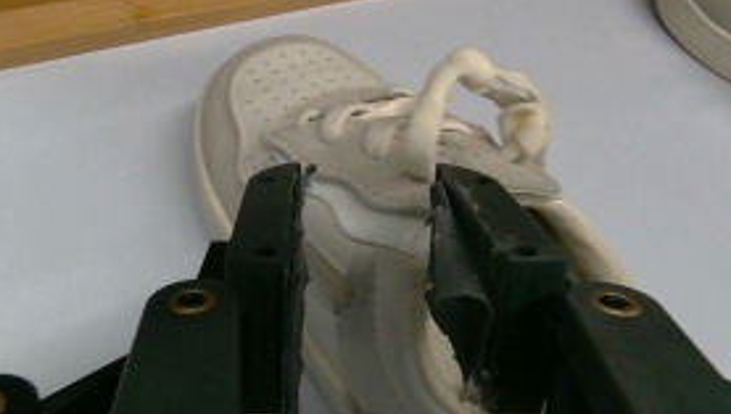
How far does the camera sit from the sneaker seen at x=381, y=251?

The camera is 9.8 centimeters from the sneaker seen at x=381, y=251.

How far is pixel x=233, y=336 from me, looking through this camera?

Depth: 6.4 centimeters.

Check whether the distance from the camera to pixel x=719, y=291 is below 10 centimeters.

no

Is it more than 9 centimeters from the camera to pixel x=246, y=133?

yes

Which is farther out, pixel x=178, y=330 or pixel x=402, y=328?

That would be pixel x=402, y=328.

